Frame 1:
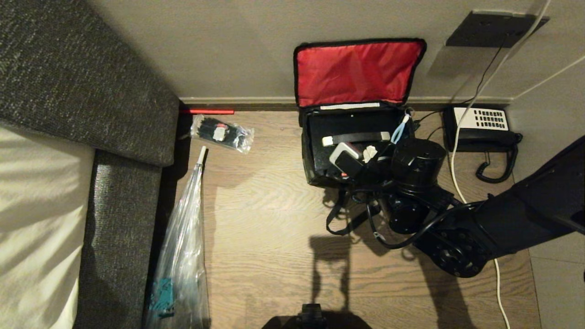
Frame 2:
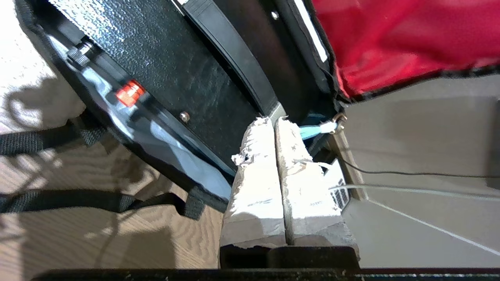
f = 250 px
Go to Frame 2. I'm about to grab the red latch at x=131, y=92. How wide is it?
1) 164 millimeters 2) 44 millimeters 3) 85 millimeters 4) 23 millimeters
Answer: 4
